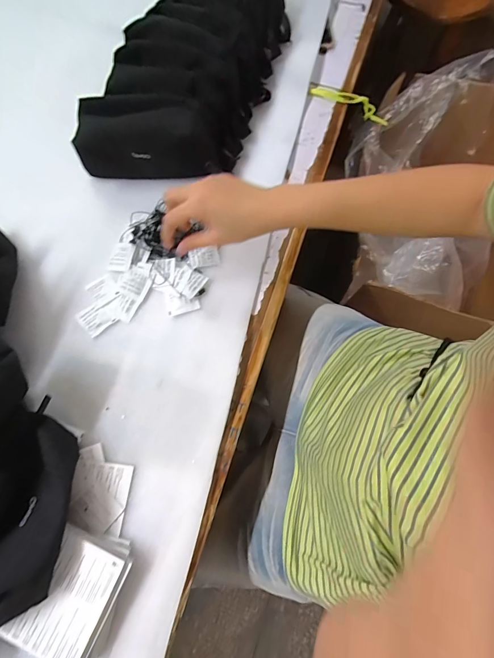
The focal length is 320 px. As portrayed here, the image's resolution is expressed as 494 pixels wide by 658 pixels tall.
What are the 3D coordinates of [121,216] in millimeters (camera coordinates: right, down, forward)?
(-184, -165, 473)

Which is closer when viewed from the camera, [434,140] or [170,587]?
[170,587]

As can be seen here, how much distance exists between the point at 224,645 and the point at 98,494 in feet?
3.18

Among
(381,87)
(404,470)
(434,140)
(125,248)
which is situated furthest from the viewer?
(381,87)

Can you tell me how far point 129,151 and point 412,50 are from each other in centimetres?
123.1

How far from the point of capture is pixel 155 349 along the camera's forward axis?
415 mm

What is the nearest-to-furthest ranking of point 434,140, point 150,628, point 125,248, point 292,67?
point 150,628, point 125,248, point 292,67, point 434,140

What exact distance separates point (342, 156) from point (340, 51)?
2.503 feet

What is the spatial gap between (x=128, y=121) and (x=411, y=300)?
56.1 cm

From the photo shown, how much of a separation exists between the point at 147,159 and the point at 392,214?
0.33 meters

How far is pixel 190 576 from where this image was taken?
0.35 m

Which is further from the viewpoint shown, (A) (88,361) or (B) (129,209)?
(B) (129,209)

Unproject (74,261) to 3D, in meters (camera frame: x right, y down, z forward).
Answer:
(-0.242, -0.095, 0.455)

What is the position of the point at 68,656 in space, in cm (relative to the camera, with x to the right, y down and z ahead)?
(-16.7, 30.7, 30.3)

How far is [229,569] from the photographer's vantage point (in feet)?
1.44

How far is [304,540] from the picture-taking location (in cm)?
38.8

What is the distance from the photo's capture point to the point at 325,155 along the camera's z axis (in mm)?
513

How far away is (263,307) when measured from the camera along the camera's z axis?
43.8 cm

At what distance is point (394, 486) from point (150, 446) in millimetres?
262

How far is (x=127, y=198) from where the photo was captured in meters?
0.48

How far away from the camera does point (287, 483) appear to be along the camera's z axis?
433 mm

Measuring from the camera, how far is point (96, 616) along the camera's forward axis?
0.31m

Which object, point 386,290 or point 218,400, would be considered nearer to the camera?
point 218,400
